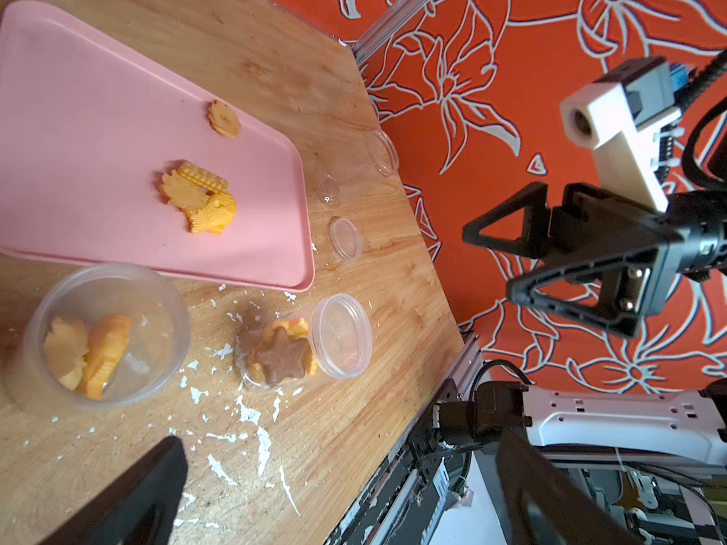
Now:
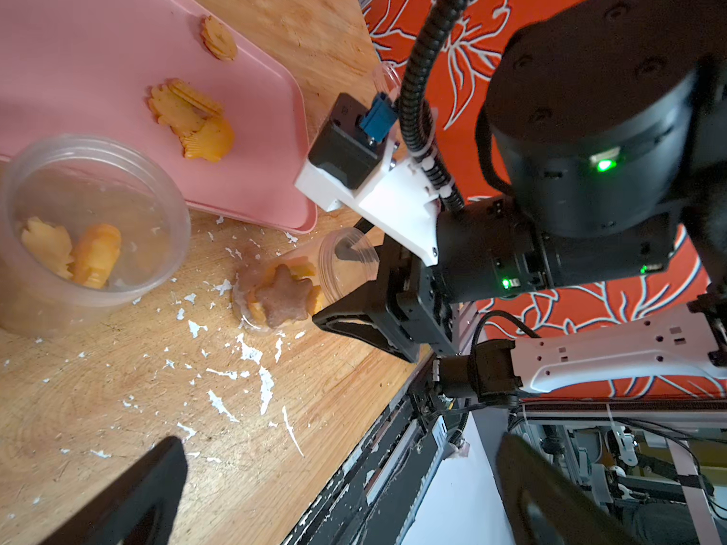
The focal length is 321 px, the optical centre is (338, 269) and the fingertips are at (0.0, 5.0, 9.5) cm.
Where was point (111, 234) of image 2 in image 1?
[122, 324]
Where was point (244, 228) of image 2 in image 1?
[245, 291]
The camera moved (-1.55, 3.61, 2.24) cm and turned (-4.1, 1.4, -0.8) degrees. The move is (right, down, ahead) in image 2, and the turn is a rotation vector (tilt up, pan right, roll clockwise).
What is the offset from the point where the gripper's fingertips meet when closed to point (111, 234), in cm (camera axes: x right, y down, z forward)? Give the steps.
Same point in image 1: (122, 324)
Lens distortion: small, but non-square pixels can throw off triangulation
Depth by eye ≈ 18.6 cm
Right of the camera = (x − centre x) × depth / focal length = (111 − 338) × 18.6 / 321 = -13.2 cm
Down from the camera = (y − centre y) × depth / focal length = (234 − 269) × 18.6 / 321 = -2.0 cm
From the fingertips = (right, down, depth) − fingertips = (-13.2, -2.0, 18.6) − (0.0, 5.0, 9.5) = (-13.2, -7.0, 9.1) cm
Between the fingers? no
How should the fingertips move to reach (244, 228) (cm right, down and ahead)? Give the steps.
Same point in image 1: (245, 291)
Lens distortion: small, but non-square pixels can throw off triangulation
Depth by eye ≈ 32.8 cm
Right of the camera ≈ -9.5 cm
Down from the camera ≈ -4.0 cm
From the fingertips = (right, down, depth) − fingertips = (-9.5, -4.0, 32.8) − (0.0, 5.0, 9.5) = (-9.5, -9.0, 23.3) cm
Between the fingers? no
